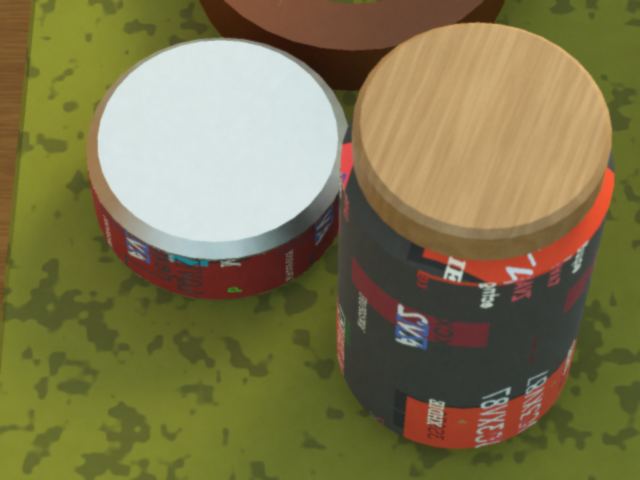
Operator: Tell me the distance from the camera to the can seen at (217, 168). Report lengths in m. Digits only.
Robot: 0.650
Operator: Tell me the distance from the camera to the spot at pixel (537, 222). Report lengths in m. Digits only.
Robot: 0.529
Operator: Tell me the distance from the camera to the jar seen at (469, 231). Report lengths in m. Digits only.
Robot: 0.527
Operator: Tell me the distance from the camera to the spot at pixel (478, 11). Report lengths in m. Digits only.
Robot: 0.699
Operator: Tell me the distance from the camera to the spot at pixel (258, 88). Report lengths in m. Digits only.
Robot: 0.665
